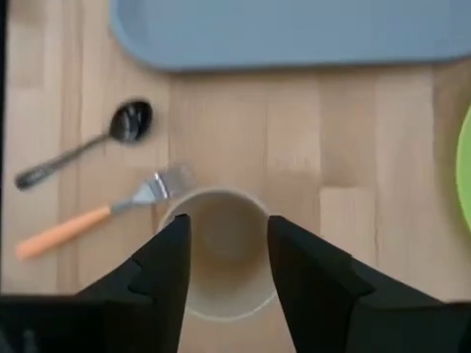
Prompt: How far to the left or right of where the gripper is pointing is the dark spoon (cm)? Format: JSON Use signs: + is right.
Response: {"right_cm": -7.2}

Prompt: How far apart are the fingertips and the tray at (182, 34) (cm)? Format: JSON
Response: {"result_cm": 23.4}

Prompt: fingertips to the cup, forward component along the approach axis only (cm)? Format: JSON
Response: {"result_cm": 13.1}

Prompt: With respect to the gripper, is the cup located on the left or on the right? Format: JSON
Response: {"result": "right"}

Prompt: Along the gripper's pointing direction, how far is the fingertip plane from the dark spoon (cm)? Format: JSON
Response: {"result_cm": 20.2}

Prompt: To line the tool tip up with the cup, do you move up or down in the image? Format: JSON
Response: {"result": "down"}

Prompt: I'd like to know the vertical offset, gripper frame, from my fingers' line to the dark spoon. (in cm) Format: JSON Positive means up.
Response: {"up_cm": 0.2}

